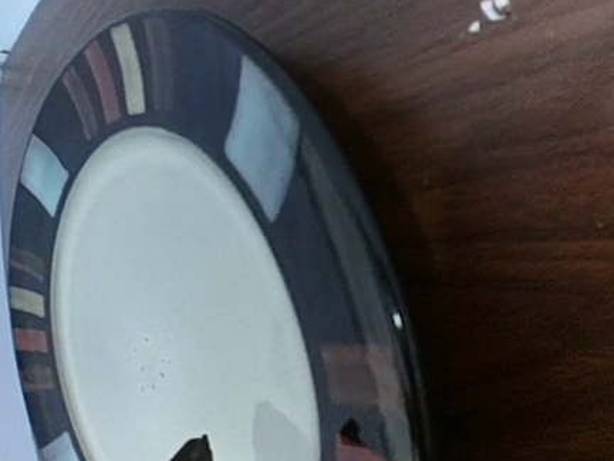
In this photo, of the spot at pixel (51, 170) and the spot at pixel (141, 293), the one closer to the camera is the spot at pixel (141, 293).
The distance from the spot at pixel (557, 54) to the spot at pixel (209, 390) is 0.121m.
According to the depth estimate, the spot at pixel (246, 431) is 0.121m from the camera.
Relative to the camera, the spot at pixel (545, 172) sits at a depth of 0.081m.
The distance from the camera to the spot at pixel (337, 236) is 0.080m.
